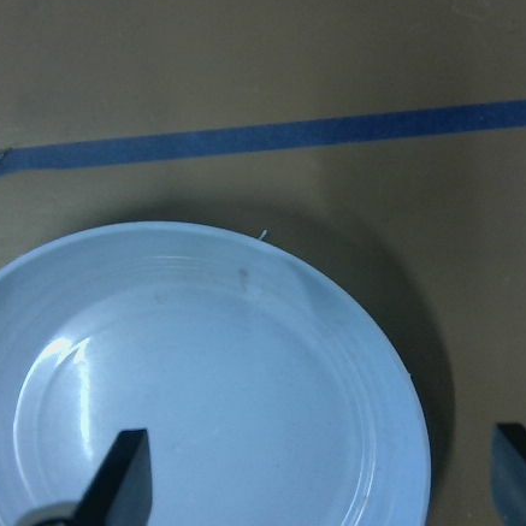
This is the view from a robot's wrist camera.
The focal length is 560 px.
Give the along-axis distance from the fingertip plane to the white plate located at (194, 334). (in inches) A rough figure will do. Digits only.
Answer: 3
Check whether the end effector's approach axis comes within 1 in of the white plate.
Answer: No.
